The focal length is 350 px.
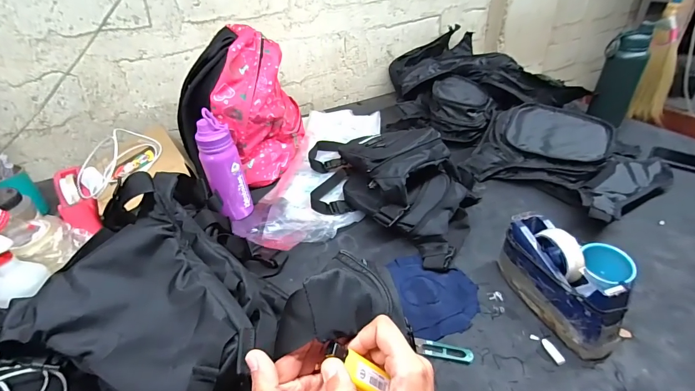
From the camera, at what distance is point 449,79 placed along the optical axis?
3.627 feet

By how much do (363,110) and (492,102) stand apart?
454 mm

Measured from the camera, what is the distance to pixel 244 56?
751 mm

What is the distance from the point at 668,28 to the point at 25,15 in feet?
7.078

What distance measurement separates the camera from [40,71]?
0.934 metres

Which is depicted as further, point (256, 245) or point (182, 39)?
point (182, 39)

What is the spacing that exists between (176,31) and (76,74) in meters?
0.293

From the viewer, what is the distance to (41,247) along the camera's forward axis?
65.9 centimetres

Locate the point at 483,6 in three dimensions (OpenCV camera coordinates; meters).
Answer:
(0.559, -0.778, 1.441)

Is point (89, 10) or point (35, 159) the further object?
point (35, 159)

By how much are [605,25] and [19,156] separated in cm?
245.1

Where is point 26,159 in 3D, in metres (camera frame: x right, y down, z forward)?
(-0.921, -0.103, 1.004)

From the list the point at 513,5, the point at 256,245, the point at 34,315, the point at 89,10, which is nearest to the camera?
the point at 34,315

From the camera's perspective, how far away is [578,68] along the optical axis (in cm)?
184.6

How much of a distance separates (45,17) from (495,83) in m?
1.238

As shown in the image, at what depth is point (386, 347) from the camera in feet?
0.839

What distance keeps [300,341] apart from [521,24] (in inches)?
64.11

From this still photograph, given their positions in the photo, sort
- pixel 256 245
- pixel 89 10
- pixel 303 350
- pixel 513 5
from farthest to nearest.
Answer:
1. pixel 513 5
2. pixel 89 10
3. pixel 256 245
4. pixel 303 350

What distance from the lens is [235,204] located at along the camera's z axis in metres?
0.807

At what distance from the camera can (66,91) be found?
0.985 meters

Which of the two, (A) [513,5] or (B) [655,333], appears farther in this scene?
(A) [513,5]

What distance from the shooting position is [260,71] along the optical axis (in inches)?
29.77

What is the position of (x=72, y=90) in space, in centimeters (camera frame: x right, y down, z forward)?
(-77.4, -29.6, 98.7)
